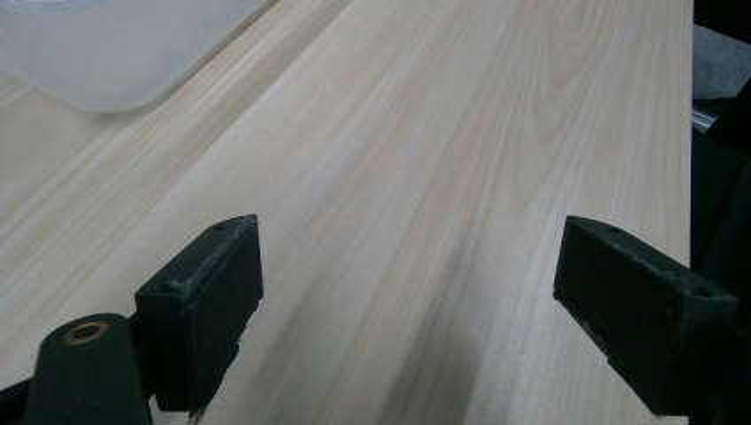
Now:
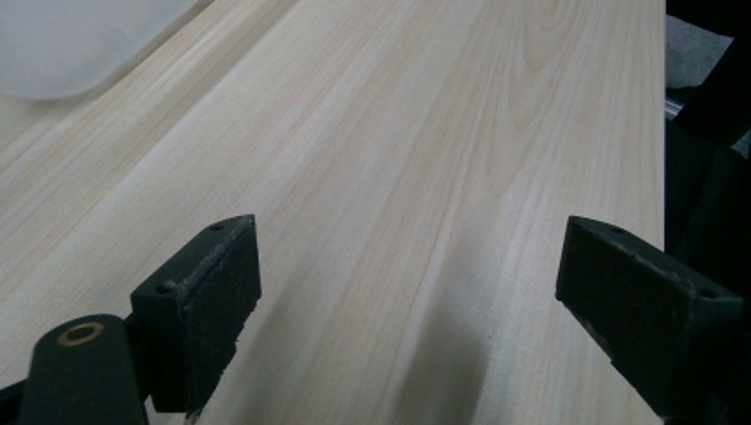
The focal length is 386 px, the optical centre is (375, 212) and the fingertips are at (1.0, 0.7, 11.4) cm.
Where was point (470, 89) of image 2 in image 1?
[496, 103]
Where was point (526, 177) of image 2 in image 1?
[551, 189]
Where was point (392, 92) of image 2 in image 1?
[421, 106]
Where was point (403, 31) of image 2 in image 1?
[432, 47]
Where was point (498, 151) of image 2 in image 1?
[523, 163]
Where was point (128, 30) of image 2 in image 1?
[182, 50]
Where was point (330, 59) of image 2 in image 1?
[363, 74]
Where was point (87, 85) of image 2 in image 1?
[144, 100]
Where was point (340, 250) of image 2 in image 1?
[373, 254]
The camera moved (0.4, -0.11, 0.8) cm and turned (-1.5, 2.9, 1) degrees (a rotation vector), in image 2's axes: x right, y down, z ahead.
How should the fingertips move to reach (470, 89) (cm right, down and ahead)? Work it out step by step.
In image 1: (496, 103)
Lens distortion: small
Without the rotation = (496, 103) rotated by (1.5, -2.9, -1) degrees = (474, 92)
Disparity in x = 474 - 470 = 4 px, too small to triangulate
Depth by eye ≈ 17.5 cm
Right of the camera = (x - centre x) × depth / focal length = (470 - 375) × 17.5 / 386 = 4.3 cm
Down from the camera = (y - centre y) × depth / focal length = (89 - 212) × 17.5 / 386 = -5.6 cm
From the fingertips = (right, down, depth) - fingertips = (4.3, -5.6, 17.5) - (1.0, 0.7, 11.4) = (3.3, -6.3, 6.1) cm
Would the fingertips close on that exact spot? no
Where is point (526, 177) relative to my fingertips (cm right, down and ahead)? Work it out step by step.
In image 1: (551, 189)
Lens distortion: small
Without the rotation = (551, 189) rotated by (1.5, -2.9, -1) degrees = (528, 177)
Disparity in x = 528 - 526 = 2 px, too small to triangulate
Depth by eye ≈ 15.6 cm
Right of the camera = (x - centre x) × depth / focal length = (526 - 375) × 15.6 / 386 = 6.1 cm
Down from the camera = (y - centre y) × depth / focal length = (177 - 212) × 15.6 / 386 = -1.4 cm
From the fingertips = (right, down, depth) - fingertips = (6.1, -1.4, 15.6) - (1.0, 0.7, 11.4) = (5.1, -2.1, 4.2) cm
Would the fingertips close on that exact spot? no
